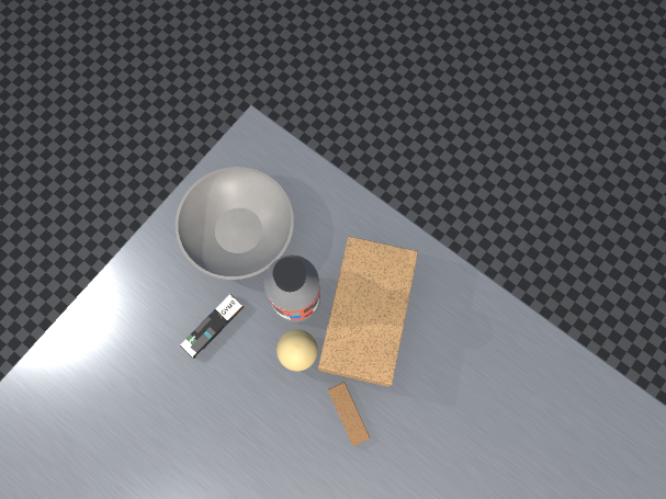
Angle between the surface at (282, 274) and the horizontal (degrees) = 0
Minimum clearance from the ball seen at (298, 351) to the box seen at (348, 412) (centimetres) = 3
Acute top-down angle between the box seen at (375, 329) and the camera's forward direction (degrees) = 11
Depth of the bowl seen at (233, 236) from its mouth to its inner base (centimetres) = 3
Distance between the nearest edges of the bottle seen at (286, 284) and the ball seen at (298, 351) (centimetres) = 1
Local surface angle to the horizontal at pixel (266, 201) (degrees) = 36
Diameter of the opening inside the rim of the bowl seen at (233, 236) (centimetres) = 12
